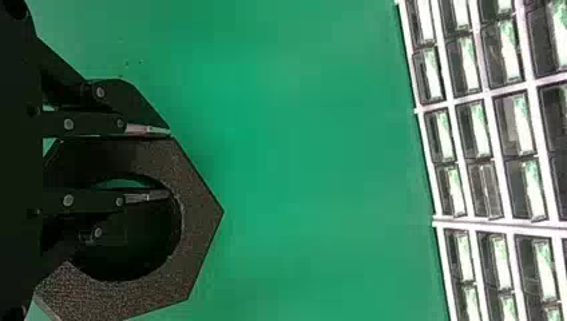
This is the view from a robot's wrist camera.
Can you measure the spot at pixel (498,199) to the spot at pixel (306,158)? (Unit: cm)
25.5
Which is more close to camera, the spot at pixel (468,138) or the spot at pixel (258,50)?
spot at pixel (258,50)
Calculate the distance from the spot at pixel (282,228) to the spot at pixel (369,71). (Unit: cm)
23.0
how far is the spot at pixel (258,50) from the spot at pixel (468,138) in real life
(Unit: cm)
28.8
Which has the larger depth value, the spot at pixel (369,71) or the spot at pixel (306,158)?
spot at pixel (369,71)
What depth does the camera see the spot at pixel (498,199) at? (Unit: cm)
35.8
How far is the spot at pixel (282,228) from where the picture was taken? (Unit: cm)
28.3
